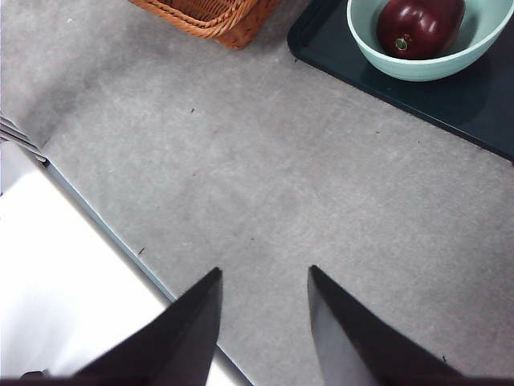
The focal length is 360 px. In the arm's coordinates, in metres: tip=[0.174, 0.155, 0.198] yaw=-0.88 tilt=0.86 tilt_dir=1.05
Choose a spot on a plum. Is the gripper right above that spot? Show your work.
Plum: pixel (419, 26)
Going straight down, the gripper lands at: (350, 320)
Gap right in the picture ≈ 0.080 m
Gap up in the picture ≈ 0.206 m
Picture right, in the arm's axes = (cos(yaw), sin(yaw)) = (cos(-0.88), sin(-0.88)) = (0.637, -0.771)
Picture up, in the arm's axes = (-sin(yaw), cos(yaw)) = (0.771, 0.637)
Move = gap right × picture right + gap up × picture up = 0.080 × (0.637, -0.771) + 0.206 × (0.771, 0.637) = (0.210, 0.070) m
Goal = tip + move = (0.174, 0.155) + (0.210, 0.070) = (0.384, 0.225) m
Distance to move = √(0.210² + 0.070²) = 0.221 m
Lined up (within 0.02 m)? 0.221 ≥ 0.02, so no
